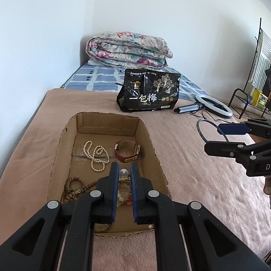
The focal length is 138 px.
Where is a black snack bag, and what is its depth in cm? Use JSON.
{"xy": [148, 94], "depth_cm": 46.6}
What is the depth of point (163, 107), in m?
0.517
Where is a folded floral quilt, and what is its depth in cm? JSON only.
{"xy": [128, 49], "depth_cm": 99.1}
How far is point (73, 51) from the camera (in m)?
0.780
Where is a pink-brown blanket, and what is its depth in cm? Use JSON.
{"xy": [189, 164], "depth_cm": 31.5}
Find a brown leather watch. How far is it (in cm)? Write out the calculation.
Position in the image: (127, 149)
Opposite edges: (114, 151), (139, 151)
Size in the image = 139 − 114 = 25 px
True size ≈ 5.8 cm
Depth = focal length × true size ÷ size in the image = 138 × 5.8 ÷ 25 = 32.0 cm
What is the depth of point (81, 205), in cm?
6.5
